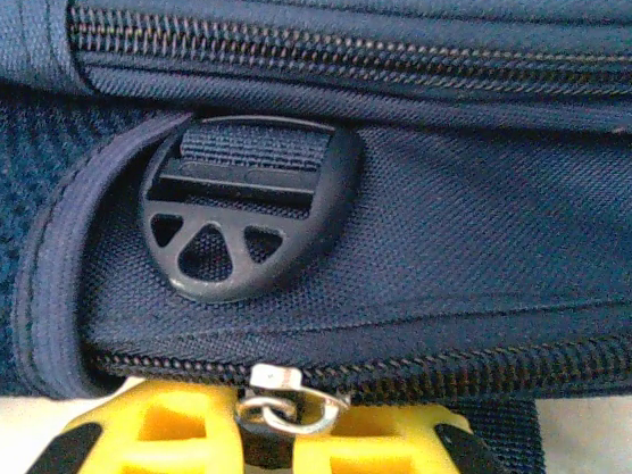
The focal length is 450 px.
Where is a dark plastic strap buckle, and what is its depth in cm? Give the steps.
Position in the image: (173, 177)
Endpoints: (141, 209), (348, 209)
Apparent size = 348 - 141 = 207 px
True size ≈ 3.4 cm
Depth = focal length · true size / apparent size = 450 · 3.4 / 207 = 7.4 cm
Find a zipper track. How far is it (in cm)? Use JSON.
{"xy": [501, 371], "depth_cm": 6.2}
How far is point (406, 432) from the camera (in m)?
0.061
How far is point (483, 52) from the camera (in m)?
0.067
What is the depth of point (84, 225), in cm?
7.2
